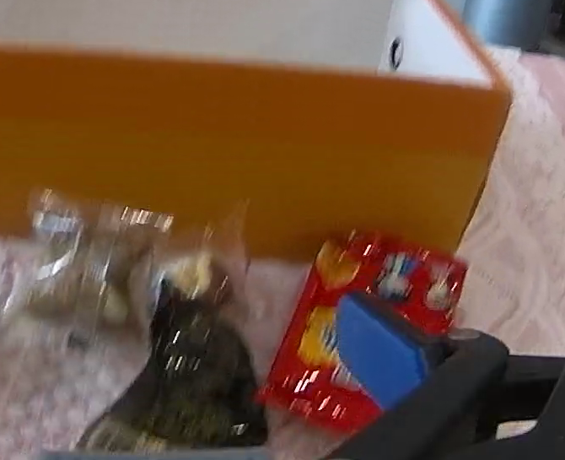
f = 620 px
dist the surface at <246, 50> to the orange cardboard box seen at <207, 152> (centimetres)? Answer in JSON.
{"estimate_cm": 21.4}
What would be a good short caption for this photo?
Gripper near small packets and a box
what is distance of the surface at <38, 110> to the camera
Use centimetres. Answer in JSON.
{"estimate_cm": 27.0}
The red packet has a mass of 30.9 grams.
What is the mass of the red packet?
The red packet has a mass of 30.9 grams.
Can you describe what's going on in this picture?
An orange box with a white interior stands on a pale pink and white patterned cloth, with several small shiny packets lying in front of it. Black gripper parts, one with a blue pad, reach in from the lower right. The picture is somewhat blurry.
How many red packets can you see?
Just one
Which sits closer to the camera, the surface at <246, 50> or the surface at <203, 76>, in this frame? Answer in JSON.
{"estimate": "surface at <203, 76>"}
